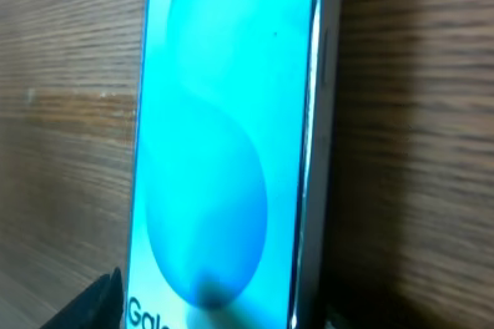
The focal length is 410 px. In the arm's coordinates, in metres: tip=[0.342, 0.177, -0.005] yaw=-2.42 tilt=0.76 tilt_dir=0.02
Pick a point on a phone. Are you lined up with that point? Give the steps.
Phone: pixel (235, 111)
Spot straight below the gripper: (218, 292)
Error right in the image: about 0.005 m
Error up in the image: about 0.044 m
Image right, in the arm's axes = (cos(yaw), sin(yaw)) = (cos(-2.42), sin(-2.42)) = (-0.751, -0.661)
Image up, in the arm's axes = (-sin(yaw), cos(yaw)) = (0.661, -0.751)
Move = error right * image right + error up * image up = 0.005 * (-0.751, -0.661) + 0.044 * (0.661, -0.751) = (0.025, -0.036) m
Target = tip + move = (0.342, 0.177) + (0.025, -0.036) = (0.367, 0.141) m
Distance to move = sqrt(0.025^2 + (-0.036)^2) = 0.044 m
Lined up (within 0.02 m)? 0.044 >= 0.02, so no
